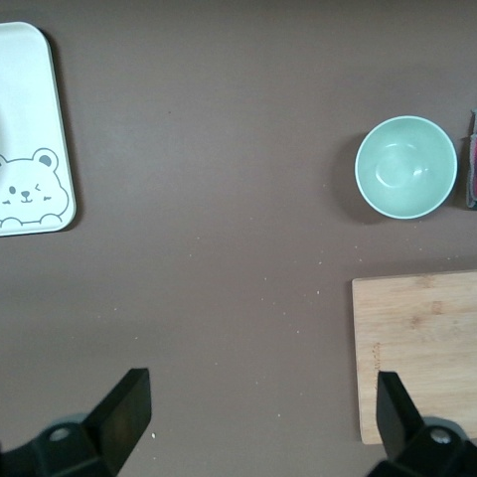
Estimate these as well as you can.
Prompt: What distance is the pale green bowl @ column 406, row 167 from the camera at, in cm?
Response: 49.3 cm

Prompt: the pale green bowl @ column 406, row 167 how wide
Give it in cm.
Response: 11.9 cm

